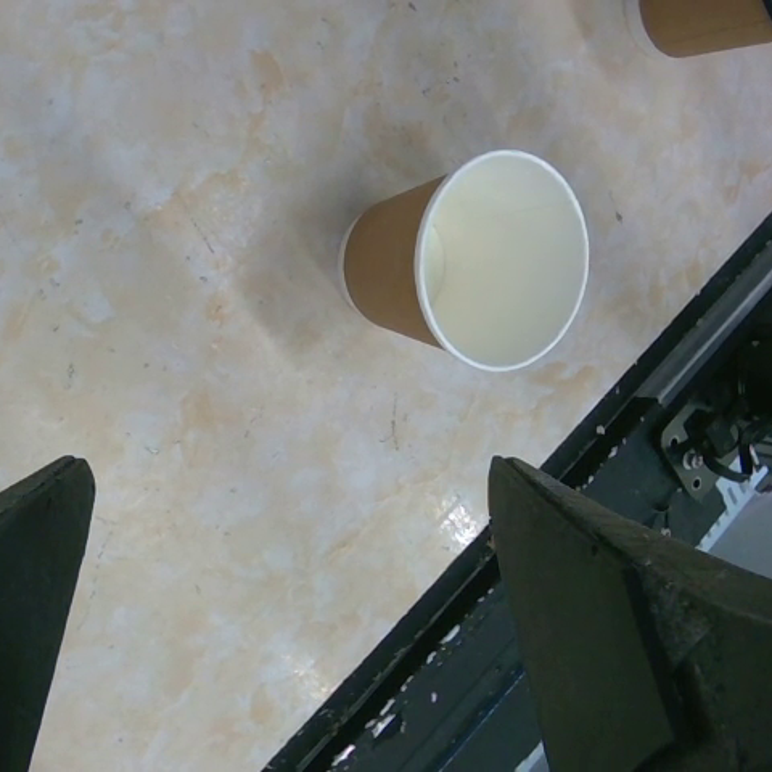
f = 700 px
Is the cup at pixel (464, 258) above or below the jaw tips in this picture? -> above
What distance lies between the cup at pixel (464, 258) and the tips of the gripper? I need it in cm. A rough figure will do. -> about 25cm
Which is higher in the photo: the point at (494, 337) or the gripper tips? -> the point at (494, 337)
